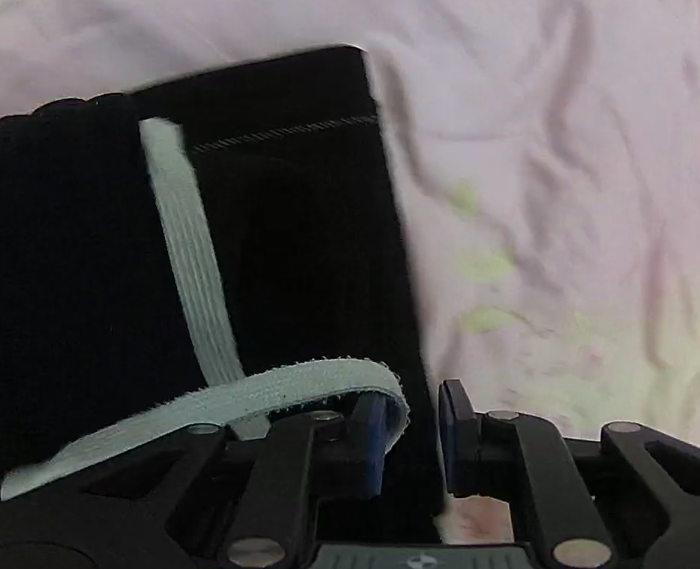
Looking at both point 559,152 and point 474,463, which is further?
point 559,152

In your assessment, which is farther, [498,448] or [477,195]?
[477,195]

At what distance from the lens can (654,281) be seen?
0.817 ft

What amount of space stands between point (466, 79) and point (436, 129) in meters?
0.028

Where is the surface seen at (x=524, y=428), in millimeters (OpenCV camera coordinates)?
(32, 27, 97)

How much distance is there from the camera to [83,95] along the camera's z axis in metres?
0.226

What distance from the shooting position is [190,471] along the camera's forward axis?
8.2 centimetres

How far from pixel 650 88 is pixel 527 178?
0.091 m

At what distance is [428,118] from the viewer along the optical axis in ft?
0.790

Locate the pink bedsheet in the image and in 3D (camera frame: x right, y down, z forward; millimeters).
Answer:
(642, 59), at (151, -119, 240)

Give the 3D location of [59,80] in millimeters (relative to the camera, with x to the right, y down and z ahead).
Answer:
(-140, -92, 220)

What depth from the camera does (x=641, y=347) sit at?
0.250 meters

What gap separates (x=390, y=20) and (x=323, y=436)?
20.3cm

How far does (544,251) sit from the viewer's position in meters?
0.244

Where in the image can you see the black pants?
(45,297)

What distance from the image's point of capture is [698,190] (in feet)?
0.817

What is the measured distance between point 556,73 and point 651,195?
0.079 meters

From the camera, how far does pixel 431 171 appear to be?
243mm
